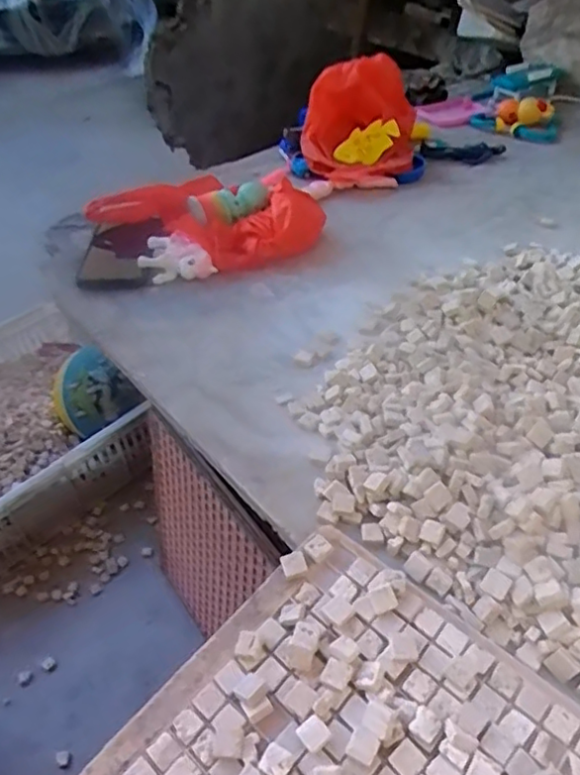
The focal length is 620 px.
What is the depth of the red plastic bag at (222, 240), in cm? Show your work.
Endpoints: (89, 220), (319, 205)
Physical size ≈ 27.8 cm
Size in pixels = √((319 - 89)² + (220 - 205)²) = 230 px
Distance = focal length · physical size / size in pixels = 620 · 27.8 / 230 = 74.9 cm
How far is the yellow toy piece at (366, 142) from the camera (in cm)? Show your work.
Endpoints: (391, 119), (346, 164)
Physical size ≈ 9.1 cm
Size in pixels = √((391 - 346)² + (164 - 119)²) = 64 px
Distance = focal length · physical size / size in pixels = 620 · 9.1 / 64 = 88.2 cm
